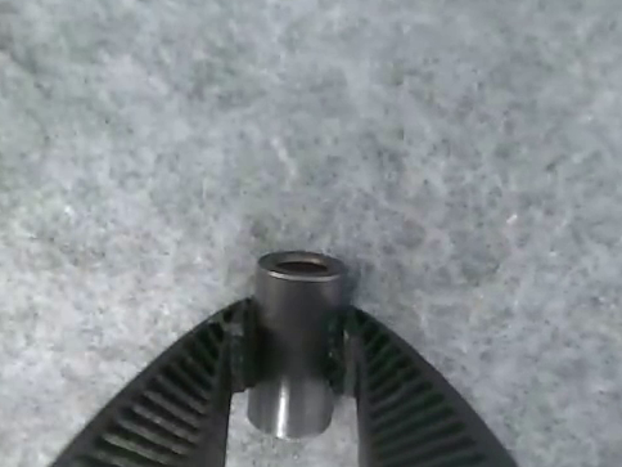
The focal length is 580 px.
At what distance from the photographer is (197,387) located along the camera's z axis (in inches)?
3.91

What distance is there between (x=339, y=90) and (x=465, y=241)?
40 mm

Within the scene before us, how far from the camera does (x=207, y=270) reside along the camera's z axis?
125mm

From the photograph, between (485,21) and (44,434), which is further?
(44,434)

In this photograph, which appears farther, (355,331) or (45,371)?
(45,371)

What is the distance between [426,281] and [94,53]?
0.081m

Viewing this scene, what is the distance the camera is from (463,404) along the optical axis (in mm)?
93

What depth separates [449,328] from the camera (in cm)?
12.3

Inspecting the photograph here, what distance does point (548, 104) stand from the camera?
0.112 m

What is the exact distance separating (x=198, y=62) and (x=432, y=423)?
8.0 cm

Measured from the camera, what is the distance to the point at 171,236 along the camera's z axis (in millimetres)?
124

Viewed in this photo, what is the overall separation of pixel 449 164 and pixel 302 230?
3.3 cm

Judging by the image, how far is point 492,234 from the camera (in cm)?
11.8

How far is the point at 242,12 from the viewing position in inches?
4.42

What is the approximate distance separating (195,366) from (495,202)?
66 millimetres

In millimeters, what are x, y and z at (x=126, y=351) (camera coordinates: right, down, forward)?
(-41, 26, 130)

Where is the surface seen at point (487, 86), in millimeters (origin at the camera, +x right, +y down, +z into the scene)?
(34, -29, 112)

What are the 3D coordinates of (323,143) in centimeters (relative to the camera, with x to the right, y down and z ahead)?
(0.2, -1.8, 11.7)

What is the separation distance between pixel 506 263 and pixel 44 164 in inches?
3.85

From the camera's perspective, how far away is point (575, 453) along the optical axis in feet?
0.417
